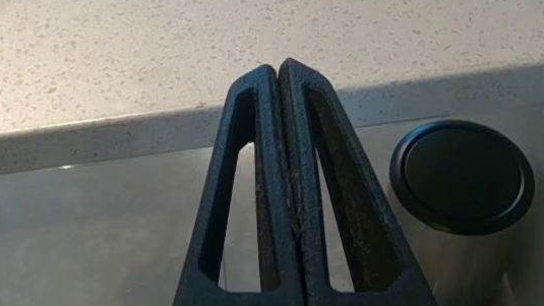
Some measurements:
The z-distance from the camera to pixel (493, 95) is 40 centimeters.
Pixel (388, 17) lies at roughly 41 centimeters from the camera.
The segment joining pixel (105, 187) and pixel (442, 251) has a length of 69 centimeters.
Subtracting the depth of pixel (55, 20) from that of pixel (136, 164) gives 93 centimeters.
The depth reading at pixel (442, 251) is 96 centimeters.
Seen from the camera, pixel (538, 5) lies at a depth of 41 centimeters.
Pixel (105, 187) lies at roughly 133 centimeters from the camera.
